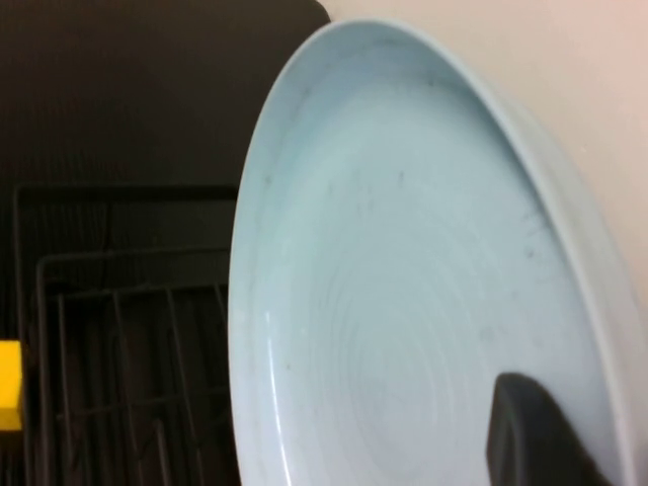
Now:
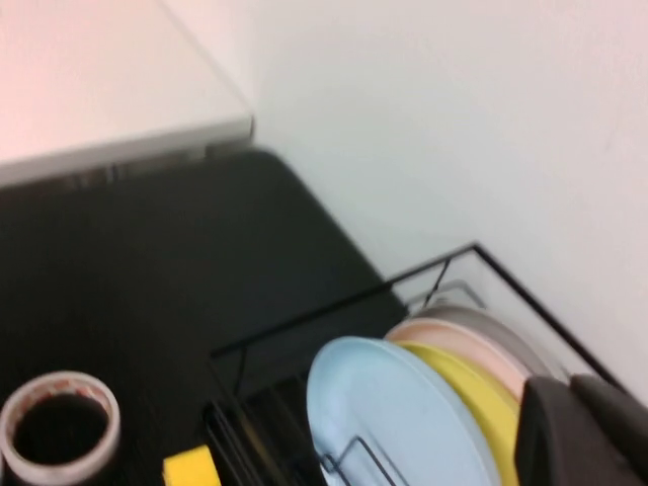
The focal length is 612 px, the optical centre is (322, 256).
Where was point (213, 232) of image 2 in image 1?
[193, 67]
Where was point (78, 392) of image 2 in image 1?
out of view
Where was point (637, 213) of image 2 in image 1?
out of view
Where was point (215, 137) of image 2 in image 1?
out of view
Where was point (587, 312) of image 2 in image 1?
out of view
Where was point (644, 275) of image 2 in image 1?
out of view
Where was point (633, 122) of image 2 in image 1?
out of view
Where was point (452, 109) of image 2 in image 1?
out of view
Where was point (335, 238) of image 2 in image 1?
hidden
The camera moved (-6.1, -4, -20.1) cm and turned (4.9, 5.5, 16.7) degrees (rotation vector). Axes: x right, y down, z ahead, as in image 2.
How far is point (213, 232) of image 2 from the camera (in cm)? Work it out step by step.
Same point in image 1: (193, 67)
Lens distortion: small
With the camera's turn undone = (193, 67) rotated by (-4.9, -5.5, -16.7) degrees = (92, 171)
Shift in x = 92 - 213 = -121 px
Pixels from centre = 92 - 322 = -230 px
Depth = (focal length × move right - pixels from centre × move ahead) / shift = (612 × (-6.1) - (-230) × (-20.1)) / (-121) = (-3733.2 - 4623) / (-121) = -8356.2 / (-121) = 69.1 cm
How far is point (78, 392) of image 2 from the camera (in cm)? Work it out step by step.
Same point in image 1: out of view, so can't triangulate
Depth by eye ≈ 53.1 cm
